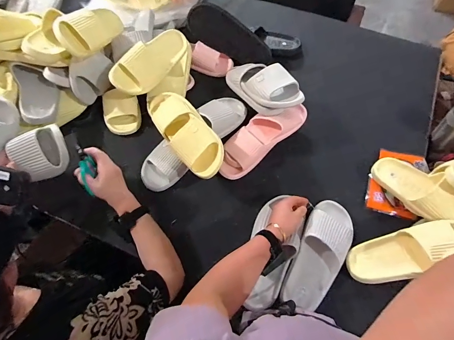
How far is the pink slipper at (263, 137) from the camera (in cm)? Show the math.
Opposite edges: (221, 174), (301, 104)
Actual size across the view ≈ 29.3 cm
Size in the image = sqrt((301 - 221)^2 + (174 - 104)^2) = 106 px
Focal length ≈ 280 px
Depth = focal length * actual size / size in the image = 280 * 29.3 / 106 = 77.4 cm
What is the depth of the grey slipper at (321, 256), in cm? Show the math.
Opposite edges: (340, 205), (296, 307)
Actual size across the view ≈ 25.4 cm
Size in the image = sqrt((340 - 296)^2 + (307 - 205)^2) = 111 px
Depth = focal length * actual size / size in the image = 280 * 25.4 / 111 = 64.1 cm
